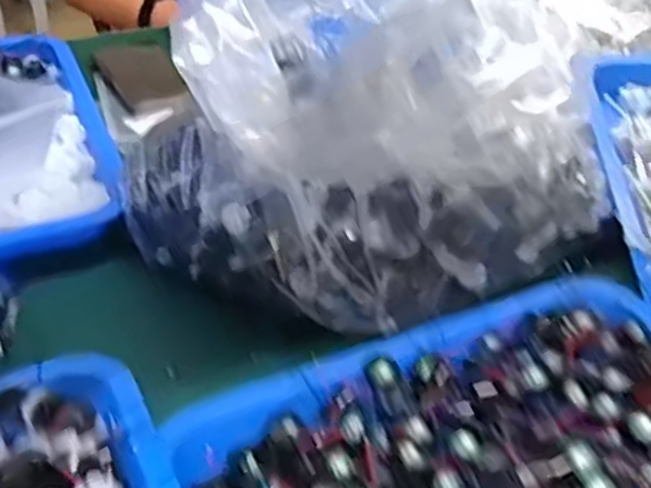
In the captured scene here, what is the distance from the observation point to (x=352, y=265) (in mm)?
518

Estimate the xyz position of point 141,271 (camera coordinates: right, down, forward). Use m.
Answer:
(-0.129, 0.019, 0.597)

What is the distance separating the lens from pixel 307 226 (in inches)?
20.06

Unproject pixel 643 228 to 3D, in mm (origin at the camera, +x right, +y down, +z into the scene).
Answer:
(220, -11, 583)

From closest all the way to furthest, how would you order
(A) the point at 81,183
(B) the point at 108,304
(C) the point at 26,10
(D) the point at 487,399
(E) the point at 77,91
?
(D) the point at 487,399 < (B) the point at 108,304 < (A) the point at 81,183 < (E) the point at 77,91 < (C) the point at 26,10

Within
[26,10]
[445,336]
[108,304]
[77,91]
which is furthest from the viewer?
[26,10]

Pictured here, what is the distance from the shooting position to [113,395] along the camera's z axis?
47.0 centimetres

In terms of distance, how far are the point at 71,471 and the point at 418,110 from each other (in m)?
0.28

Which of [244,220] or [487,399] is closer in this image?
[487,399]

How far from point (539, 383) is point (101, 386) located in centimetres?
24.2

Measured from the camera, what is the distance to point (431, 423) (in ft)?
1.49

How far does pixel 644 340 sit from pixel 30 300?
0.38m

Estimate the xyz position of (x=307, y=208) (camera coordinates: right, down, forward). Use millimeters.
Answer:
(-11, -22, 505)

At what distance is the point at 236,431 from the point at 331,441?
5.2 centimetres

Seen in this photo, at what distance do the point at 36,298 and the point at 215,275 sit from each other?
0.12 meters

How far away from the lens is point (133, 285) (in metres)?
0.58

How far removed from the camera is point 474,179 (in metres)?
0.54

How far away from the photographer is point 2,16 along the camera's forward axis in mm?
2435

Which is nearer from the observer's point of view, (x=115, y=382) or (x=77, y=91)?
(x=115, y=382)

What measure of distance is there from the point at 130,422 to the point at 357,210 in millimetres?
180

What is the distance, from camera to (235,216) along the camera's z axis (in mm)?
532

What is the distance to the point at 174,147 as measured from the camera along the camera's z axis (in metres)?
0.58
